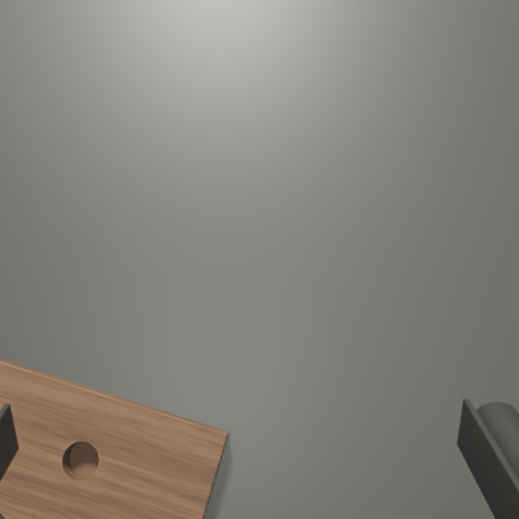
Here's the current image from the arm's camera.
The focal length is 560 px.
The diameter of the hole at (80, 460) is 0.013 m.
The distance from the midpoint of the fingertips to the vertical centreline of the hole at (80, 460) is 0.060 m.
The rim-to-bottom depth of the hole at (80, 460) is 0.008 m.
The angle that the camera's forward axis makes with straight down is 13 deg.
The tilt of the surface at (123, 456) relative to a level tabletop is 0 deg.
